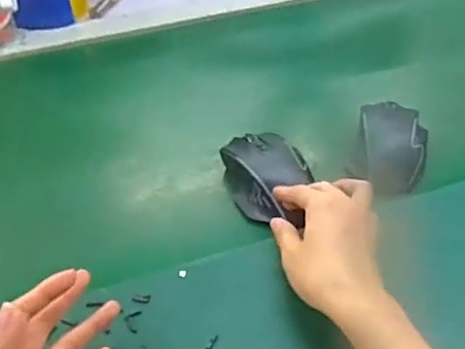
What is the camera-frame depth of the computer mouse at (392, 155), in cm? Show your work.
Edges: (388, 101), (388, 197)
Actual size parallel to the image plane ≈ 9.3 cm
Apparent size = 197 - 101 = 96 px
Focal length ≈ 600 px
Distance = focal length * actual size / apparent size = 600 * 9.3 / 96 = 58.1 cm
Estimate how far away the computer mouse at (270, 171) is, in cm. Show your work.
Edges: (266, 132), (266, 224)
Actual size parallel to the image plane ≈ 8.5 cm
Apparent size = 224 - 132 = 92 px
Distance = focal length * actual size / apparent size = 600 * 8.5 / 92 = 55.4 cm
